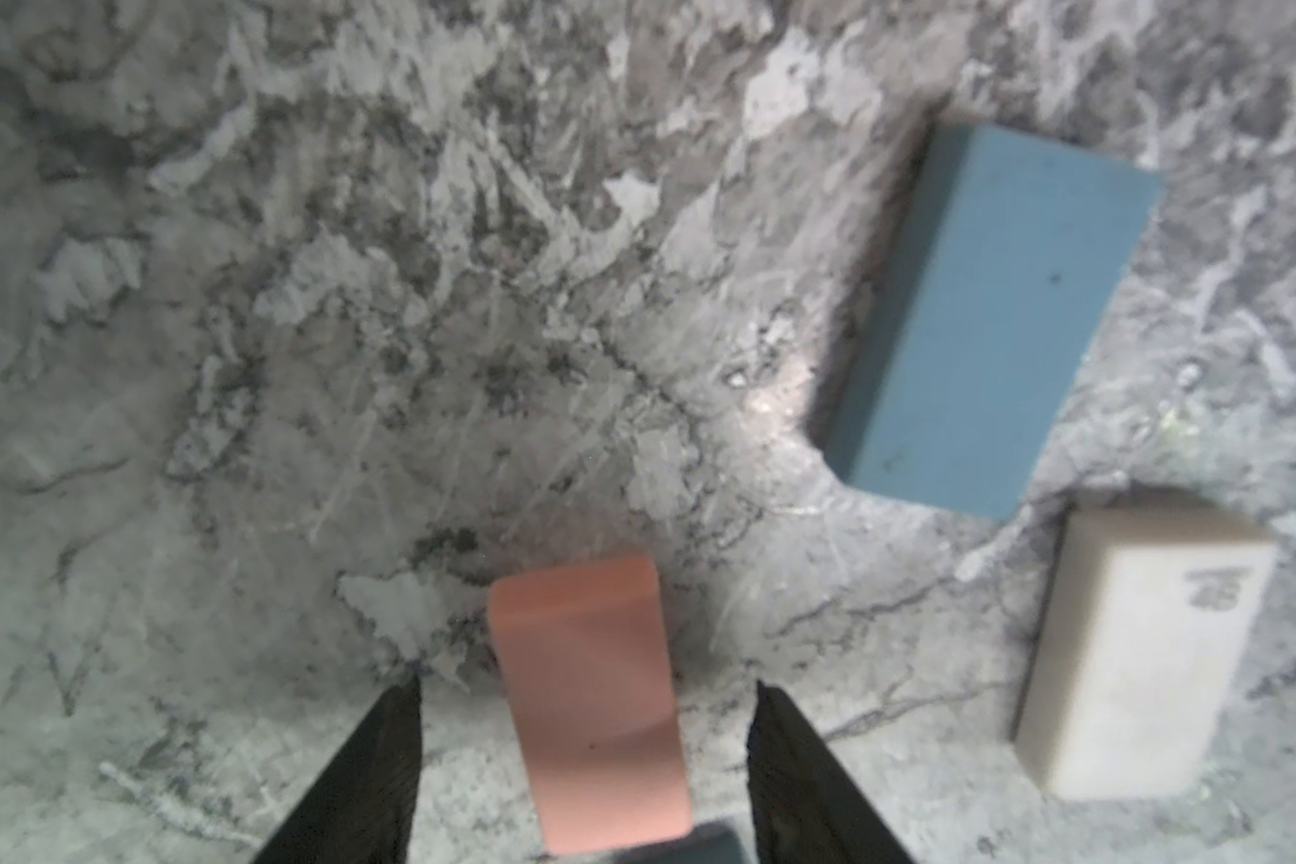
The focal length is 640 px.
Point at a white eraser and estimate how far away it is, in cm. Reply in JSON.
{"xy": [1134, 655], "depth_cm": 9.4}
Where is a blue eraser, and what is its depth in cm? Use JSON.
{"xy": [986, 325], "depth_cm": 7.8}
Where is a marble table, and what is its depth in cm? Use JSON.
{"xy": [82, 246], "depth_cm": 8.2}
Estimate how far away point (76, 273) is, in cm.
8.3
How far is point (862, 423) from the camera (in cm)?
8.3
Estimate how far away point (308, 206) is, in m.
0.081
